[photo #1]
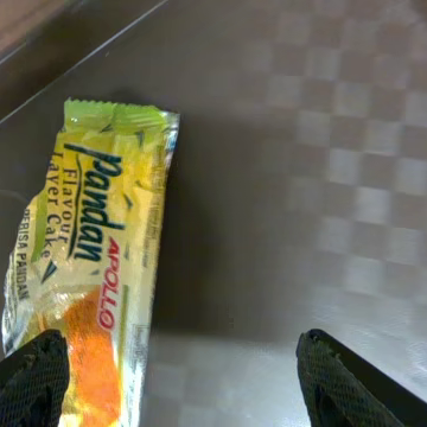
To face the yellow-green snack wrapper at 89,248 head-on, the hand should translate 2.7 centimeters to the left and 1.0 centimeters up.
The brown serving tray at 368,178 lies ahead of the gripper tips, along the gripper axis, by 5.9 centimeters.
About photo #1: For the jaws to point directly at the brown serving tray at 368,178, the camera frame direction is up.
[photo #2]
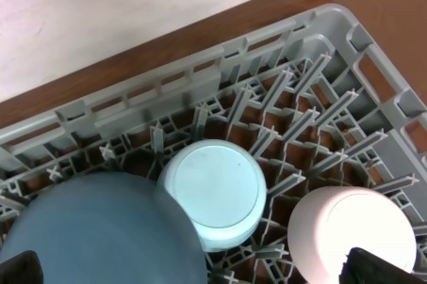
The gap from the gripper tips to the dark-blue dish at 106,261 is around 16.0 centimeters.
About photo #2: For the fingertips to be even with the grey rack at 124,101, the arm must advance 26.3 centimeters.
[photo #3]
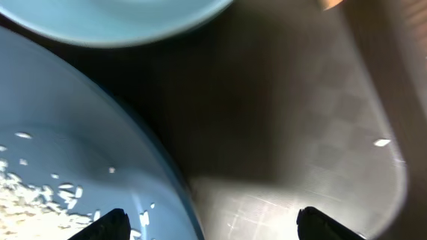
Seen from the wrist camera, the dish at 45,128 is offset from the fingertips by 8.2 centimeters to the left.
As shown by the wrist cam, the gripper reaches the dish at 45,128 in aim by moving up.
